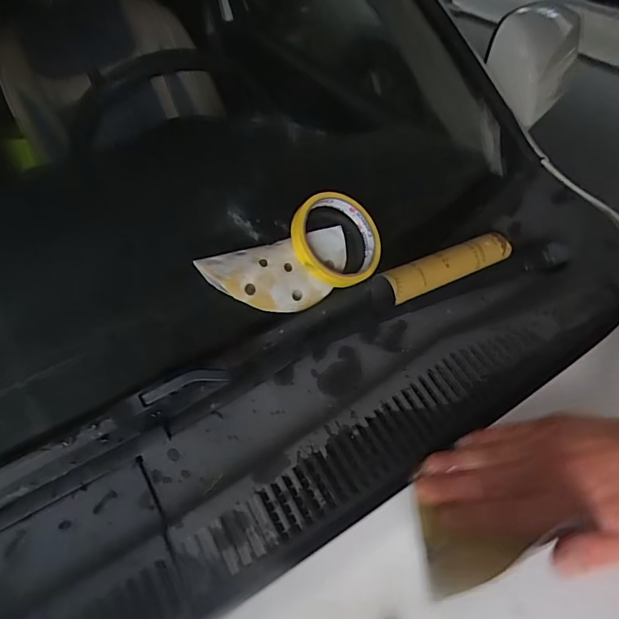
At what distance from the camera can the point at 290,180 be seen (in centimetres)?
45.5

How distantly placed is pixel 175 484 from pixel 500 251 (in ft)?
1.191

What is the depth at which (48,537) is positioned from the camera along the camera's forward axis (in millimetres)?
321

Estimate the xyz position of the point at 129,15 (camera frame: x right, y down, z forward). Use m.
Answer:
(-0.456, -0.743, 1.144)

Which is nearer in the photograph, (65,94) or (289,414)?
(289,414)

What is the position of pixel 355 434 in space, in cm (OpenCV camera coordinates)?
(3.7, 10.0, 36.1)

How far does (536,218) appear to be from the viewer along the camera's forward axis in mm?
530

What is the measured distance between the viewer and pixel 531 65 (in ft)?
2.188

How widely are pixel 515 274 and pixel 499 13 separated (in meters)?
2.359

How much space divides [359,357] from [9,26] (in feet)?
4.599

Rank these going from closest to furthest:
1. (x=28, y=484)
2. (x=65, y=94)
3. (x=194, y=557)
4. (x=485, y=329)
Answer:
(x=194, y=557), (x=28, y=484), (x=485, y=329), (x=65, y=94)

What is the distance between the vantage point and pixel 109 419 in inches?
13.73

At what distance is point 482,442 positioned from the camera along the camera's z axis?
0.348m

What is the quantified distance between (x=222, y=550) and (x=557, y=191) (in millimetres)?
558

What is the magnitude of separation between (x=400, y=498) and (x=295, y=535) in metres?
0.081

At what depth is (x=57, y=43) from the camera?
4.048 feet

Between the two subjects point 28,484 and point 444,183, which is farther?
point 444,183

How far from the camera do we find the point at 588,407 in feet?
1.238

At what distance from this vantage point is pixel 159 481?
34.5cm

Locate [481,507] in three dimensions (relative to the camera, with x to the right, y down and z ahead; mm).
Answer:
(119, 137, 314)

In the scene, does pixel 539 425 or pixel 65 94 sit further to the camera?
pixel 65 94

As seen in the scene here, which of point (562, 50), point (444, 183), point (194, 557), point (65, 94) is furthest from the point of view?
point (65, 94)
